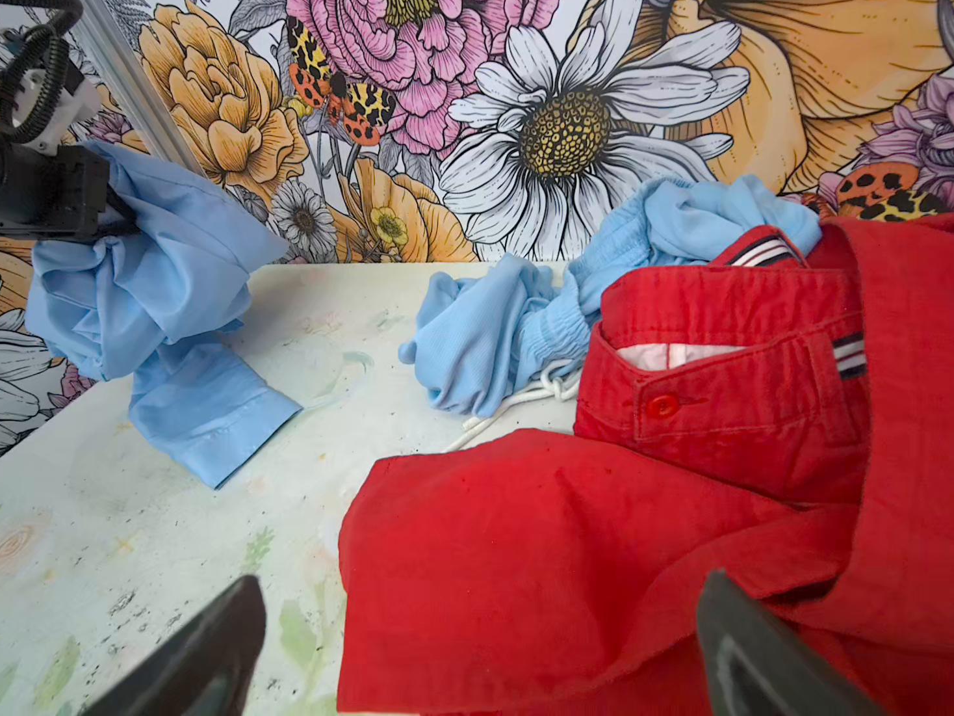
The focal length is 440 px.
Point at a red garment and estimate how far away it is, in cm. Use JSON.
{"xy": [528, 555], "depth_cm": 20.5}
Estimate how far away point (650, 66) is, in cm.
40.3
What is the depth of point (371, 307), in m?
0.564
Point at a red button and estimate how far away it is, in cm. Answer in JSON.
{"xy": [663, 405], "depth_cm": 22.1}
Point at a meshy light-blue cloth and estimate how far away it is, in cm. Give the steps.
Location: (498, 324)
Edge pixels: (415, 369), (767, 189)
Size in the image = sqrt((767 - 415)^2 + (369 - 189)^2) = 395 px
Actual size ≈ 32.7 cm
Depth = focal length * actual size / size in the image = 440 * 32.7 / 395 = 36.4 cm
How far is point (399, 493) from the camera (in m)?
0.291
